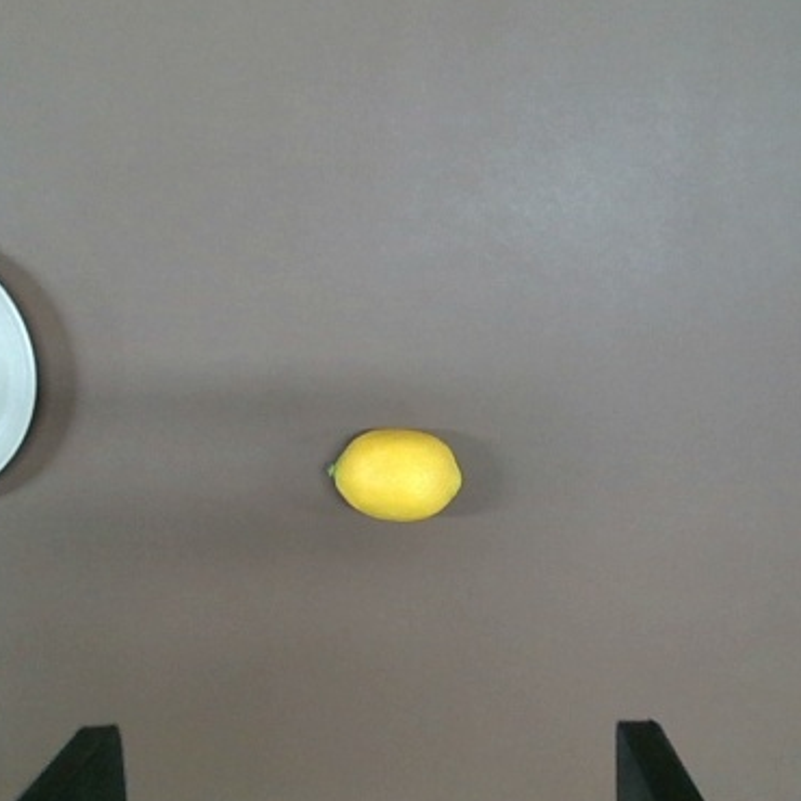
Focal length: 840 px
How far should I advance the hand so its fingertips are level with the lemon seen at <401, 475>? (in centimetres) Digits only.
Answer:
39.4
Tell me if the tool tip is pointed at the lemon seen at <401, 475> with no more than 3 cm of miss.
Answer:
yes
